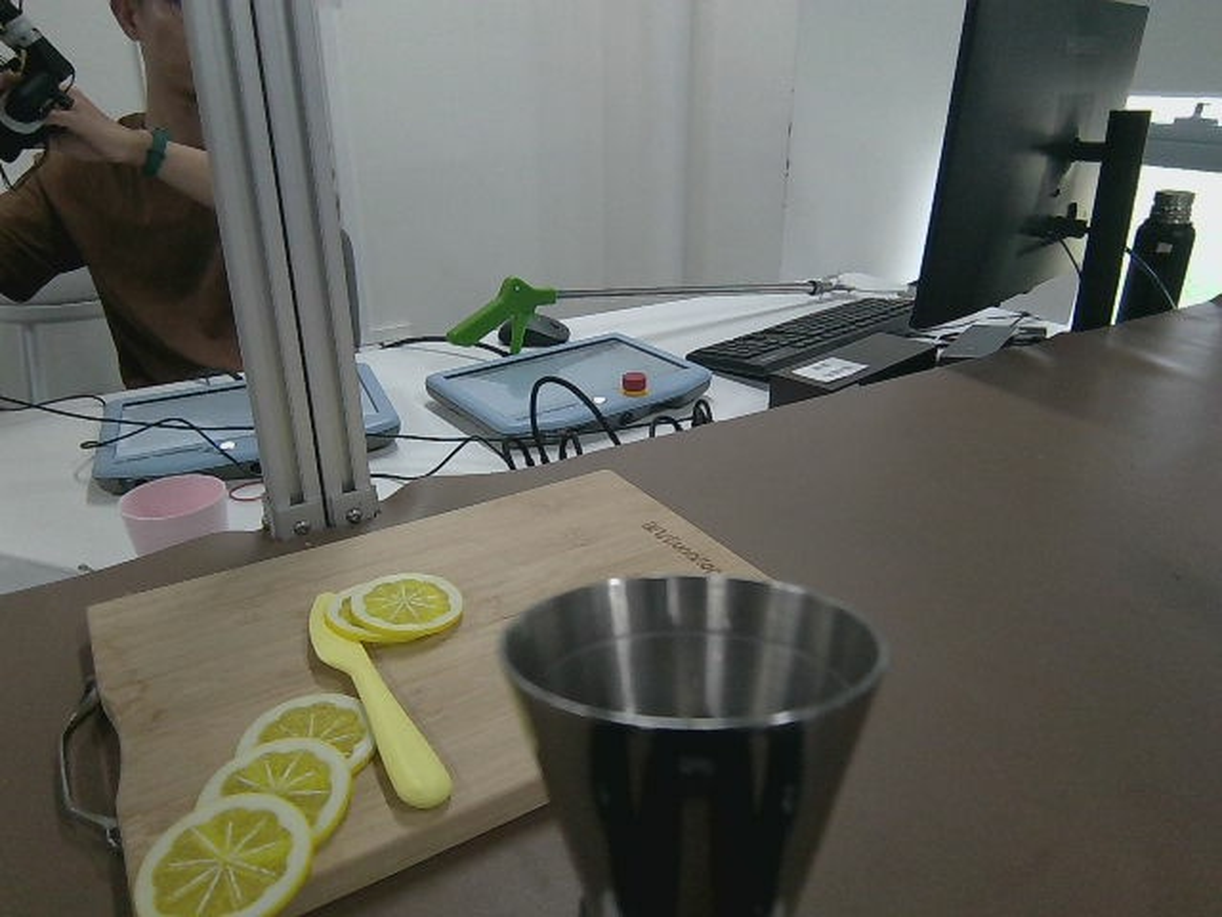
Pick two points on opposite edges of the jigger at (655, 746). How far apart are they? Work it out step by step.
Actual span ~ 6.7 cm
Endpoints: (535, 746), (852, 746)
Apparent span = 852 - 535 = 317 px
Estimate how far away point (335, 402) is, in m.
0.55
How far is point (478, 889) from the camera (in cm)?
33.2
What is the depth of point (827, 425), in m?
0.75
